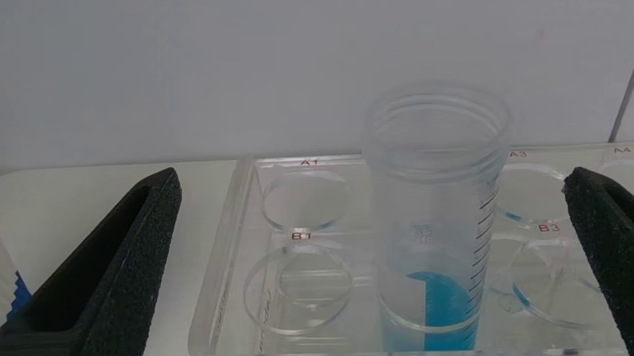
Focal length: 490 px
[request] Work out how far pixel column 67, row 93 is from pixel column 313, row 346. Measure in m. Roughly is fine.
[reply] 0.21 meters
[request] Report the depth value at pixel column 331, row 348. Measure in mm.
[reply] 184 millimeters
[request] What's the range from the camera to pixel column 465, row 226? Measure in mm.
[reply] 111 millimeters
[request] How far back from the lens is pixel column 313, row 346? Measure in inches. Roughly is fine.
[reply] 7 inches
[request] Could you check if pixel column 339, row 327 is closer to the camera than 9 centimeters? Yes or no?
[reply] no
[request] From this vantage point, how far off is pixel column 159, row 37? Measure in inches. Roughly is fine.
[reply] 10 inches
